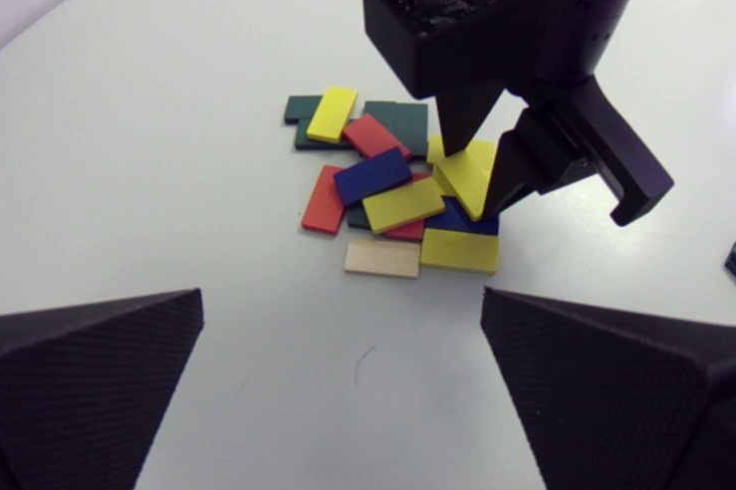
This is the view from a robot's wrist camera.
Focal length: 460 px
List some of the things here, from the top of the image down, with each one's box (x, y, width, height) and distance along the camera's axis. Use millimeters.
dark green block: [283, 95, 38, 30], 305 mm
dark green block: [363, 101, 36, 37], 292 mm
dark green block: [393, 102, 35, 57], 282 mm
red block: [341, 113, 70, 46], 279 mm
blue block: [334, 148, 78, 58], 257 mm
red block: [301, 165, 44, 70], 261 mm
blue block: [426, 196, 73, 39], 248 mm

